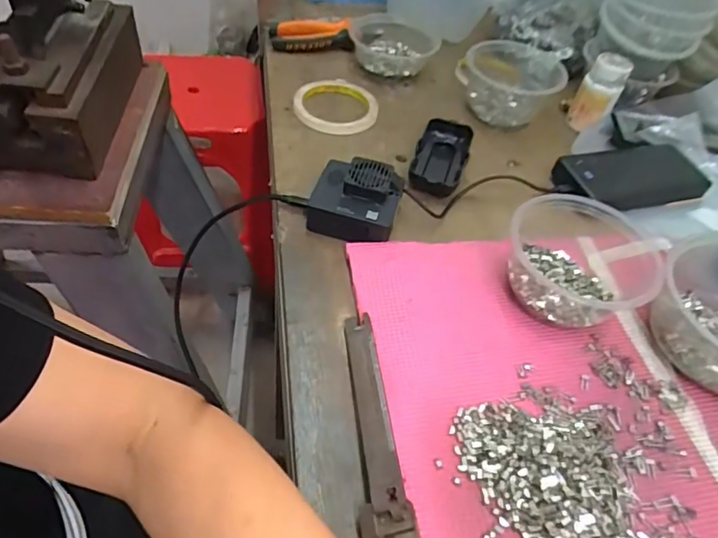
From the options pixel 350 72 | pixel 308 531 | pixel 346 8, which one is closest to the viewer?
pixel 308 531

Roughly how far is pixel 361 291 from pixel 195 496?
21.6 centimetres

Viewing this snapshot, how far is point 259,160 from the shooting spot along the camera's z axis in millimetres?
1023

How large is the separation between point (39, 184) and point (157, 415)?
14.51 inches

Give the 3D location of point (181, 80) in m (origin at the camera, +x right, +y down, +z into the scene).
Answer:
(-0.344, -0.366, 0.994)

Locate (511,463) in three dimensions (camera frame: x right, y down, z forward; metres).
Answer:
(0.100, 0.128, 0.342)

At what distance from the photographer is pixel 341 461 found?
351 mm

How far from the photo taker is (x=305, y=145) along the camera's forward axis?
1.841ft

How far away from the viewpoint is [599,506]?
12.98 inches

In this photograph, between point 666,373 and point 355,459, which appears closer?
point 355,459

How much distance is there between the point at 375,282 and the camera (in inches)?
17.05

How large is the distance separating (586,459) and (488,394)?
0.07 metres

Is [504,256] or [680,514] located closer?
[680,514]

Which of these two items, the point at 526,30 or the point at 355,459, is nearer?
the point at 355,459

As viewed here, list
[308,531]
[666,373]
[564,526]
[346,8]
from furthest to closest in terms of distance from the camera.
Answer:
[346,8], [666,373], [564,526], [308,531]

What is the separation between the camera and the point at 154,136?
2.295 ft

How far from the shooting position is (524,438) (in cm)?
35.4

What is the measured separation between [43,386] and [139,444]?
6.4 centimetres

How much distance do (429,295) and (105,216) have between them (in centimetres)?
33.1

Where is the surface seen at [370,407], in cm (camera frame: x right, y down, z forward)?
(0.8, 9.5, 35.3)

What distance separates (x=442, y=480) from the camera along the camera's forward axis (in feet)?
1.10

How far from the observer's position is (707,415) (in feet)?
1.28

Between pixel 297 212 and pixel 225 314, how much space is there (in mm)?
728
